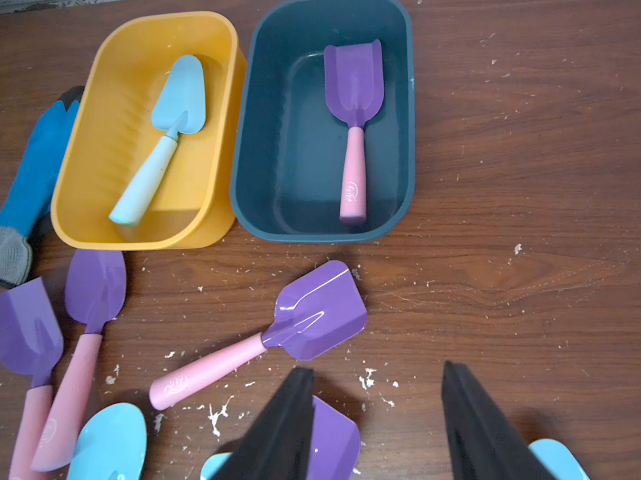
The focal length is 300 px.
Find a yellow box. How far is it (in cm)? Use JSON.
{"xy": [76, 164], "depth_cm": 30.7}
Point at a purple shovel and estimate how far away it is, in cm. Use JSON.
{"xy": [354, 85], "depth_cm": 34.7}
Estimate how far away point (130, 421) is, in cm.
28.1
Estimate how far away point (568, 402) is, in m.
0.262
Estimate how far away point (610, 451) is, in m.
0.250
